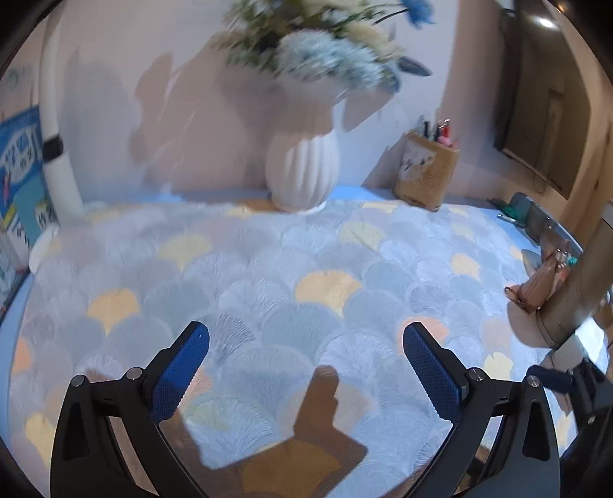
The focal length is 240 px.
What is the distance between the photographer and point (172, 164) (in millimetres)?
285

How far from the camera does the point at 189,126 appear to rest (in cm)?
25.7

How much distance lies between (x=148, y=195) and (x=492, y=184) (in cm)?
80.2

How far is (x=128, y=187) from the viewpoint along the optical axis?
27.6cm

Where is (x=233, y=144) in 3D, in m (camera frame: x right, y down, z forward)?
(-0.099, -0.156, 0.296)

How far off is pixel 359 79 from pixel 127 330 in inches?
11.72

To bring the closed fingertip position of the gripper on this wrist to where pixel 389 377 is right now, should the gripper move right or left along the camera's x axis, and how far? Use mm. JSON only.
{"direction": "right", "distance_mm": 60}

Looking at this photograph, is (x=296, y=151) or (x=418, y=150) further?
(x=418, y=150)

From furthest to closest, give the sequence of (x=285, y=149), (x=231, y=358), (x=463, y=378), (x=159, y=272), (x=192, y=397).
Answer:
(x=285, y=149) → (x=159, y=272) → (x=231, y=358) → (x=192, y=397) → (x=463, y=378)

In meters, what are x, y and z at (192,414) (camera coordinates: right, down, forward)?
(-0.067, 0.096, 0.107)

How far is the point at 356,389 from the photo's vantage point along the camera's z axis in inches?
5.32

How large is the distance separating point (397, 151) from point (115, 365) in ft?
1.56

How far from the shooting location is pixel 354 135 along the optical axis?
1.094 ft

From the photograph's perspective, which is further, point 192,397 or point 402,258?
point 402,258

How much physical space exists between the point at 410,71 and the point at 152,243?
16.32 inches

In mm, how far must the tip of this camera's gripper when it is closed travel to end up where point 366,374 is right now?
65

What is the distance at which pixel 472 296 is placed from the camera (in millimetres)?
211

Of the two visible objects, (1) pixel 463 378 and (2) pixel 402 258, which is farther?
(2) pixel 402 258

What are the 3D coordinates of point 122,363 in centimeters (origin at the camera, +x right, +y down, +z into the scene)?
(-12.9, 7.7, 11.7)

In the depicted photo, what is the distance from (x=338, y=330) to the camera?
0.17m

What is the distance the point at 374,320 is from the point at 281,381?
89 mm

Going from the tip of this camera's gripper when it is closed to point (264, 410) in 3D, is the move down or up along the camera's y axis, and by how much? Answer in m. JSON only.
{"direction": "down", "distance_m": 0.059}

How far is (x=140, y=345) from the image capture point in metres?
0.13

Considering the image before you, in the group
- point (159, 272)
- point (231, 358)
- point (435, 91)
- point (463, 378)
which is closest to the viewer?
point (463, 378)

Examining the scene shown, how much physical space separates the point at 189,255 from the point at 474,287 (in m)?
0.31

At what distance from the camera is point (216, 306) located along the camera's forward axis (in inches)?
6.75

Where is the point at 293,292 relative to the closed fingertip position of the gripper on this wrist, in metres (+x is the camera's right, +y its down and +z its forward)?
(-0.008, -0.004, 0.062)
